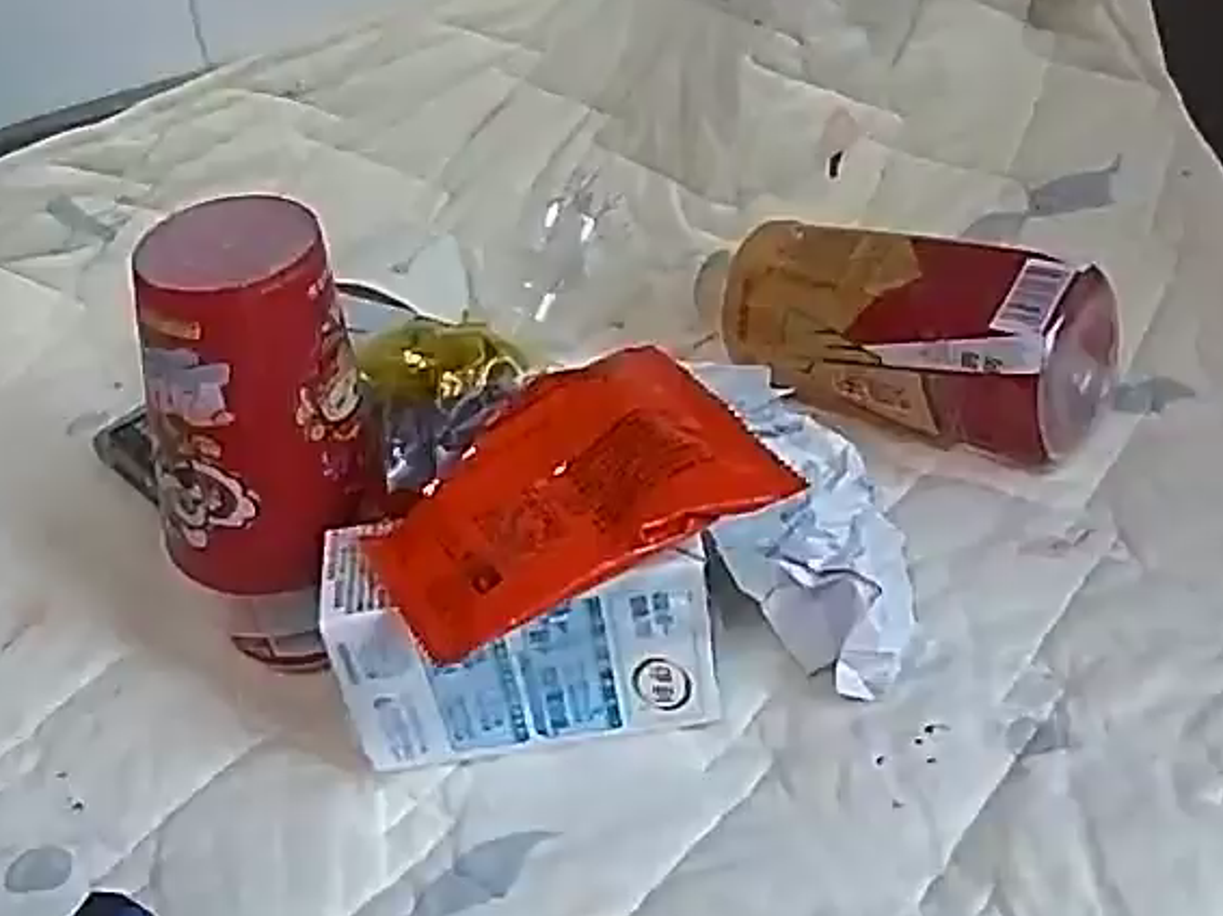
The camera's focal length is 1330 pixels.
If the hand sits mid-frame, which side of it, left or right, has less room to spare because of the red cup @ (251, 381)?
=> Left
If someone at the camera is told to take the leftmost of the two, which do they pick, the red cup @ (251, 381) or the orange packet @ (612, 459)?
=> The red cup
